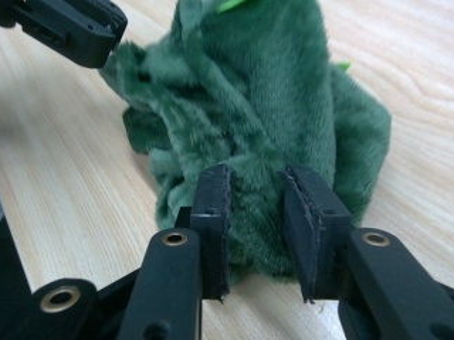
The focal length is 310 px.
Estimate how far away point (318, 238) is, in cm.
7.2
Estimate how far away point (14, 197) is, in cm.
20.7
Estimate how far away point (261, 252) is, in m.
0.098
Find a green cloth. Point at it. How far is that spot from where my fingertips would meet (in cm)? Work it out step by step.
Where the fingertips would meet: at (253, 187), depth ≈ 11.2 cm
Green cloth: at (243, 101), depth ≈ 10.6 cm
Forward = object depth - fingertip depth = 10.6 - 11.2 = -0.6 cm
Right of the fingertips ≈ -0.4 cm
Down from the fingertips ≈ -3.0 cm
Total distance = √(forward² + right² + down²) = √((-0.6)² + (-0.4)² + (-3.0)²) = 3.1 cm
